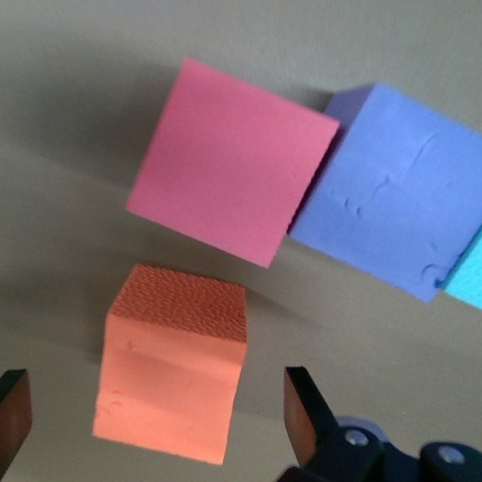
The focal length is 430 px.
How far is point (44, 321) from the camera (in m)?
0.244
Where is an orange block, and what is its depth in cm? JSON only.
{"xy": [175, 328], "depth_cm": 17.8}
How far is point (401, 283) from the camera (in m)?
0.156
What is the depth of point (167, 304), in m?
0.196
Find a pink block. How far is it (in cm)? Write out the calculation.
Position in the image: (237, 152)
Opposite edges: (199, 239), (262, 89)
Size in pixels = sqrt((262 - 199)^2 + (239 - 89)^2) = 163 px
True size ≈ 5.9 cm
Distance = focal length * true size / size in pixels = 430 * 5.9 / 163 = 15.6 cm
